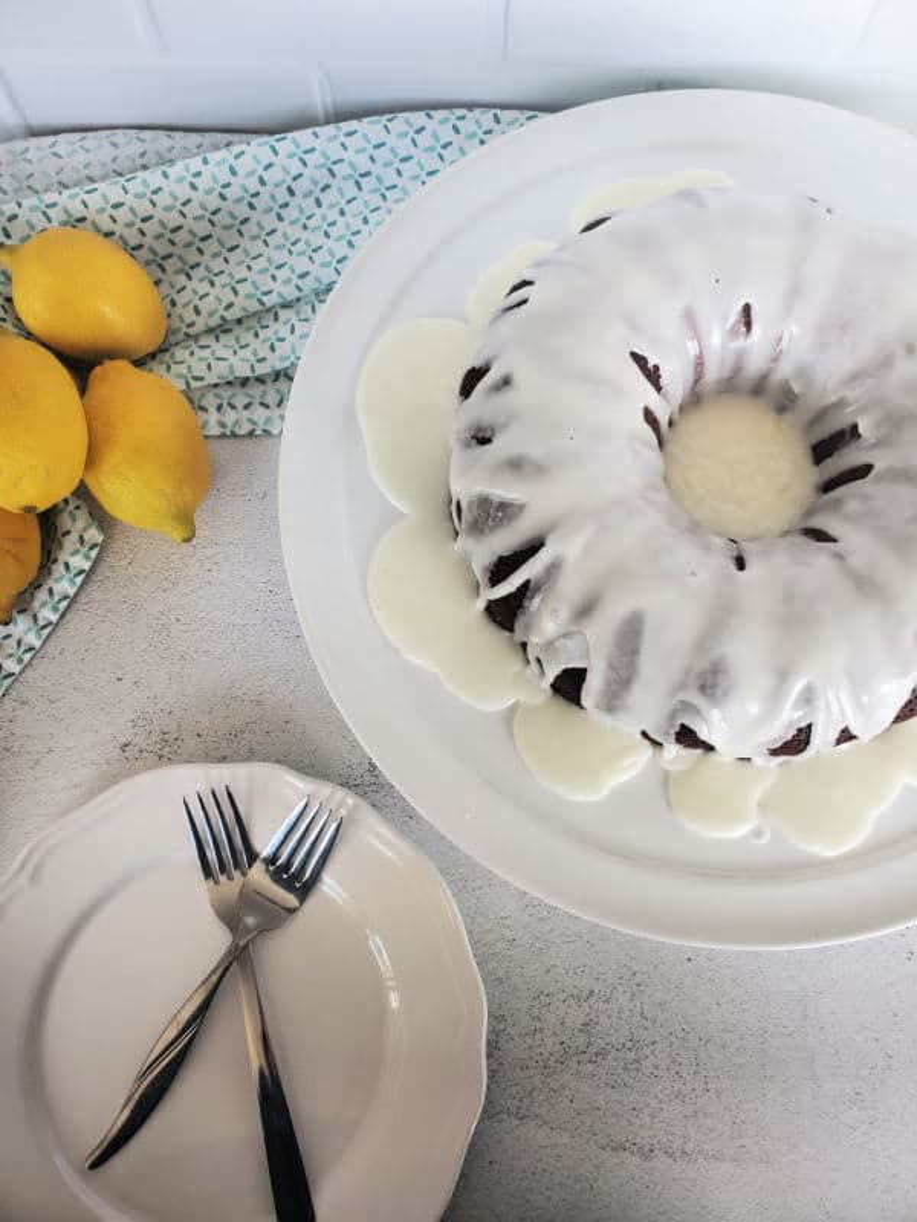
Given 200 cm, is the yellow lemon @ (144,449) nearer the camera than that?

Yes.

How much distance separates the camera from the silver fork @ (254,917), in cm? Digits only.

66.1

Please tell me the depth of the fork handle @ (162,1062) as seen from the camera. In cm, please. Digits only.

64.4

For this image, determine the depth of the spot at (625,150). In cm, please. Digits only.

72.7

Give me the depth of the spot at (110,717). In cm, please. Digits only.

72.4

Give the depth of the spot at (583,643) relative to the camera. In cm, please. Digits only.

62.0

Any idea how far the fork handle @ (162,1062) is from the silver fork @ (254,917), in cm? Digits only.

6.6

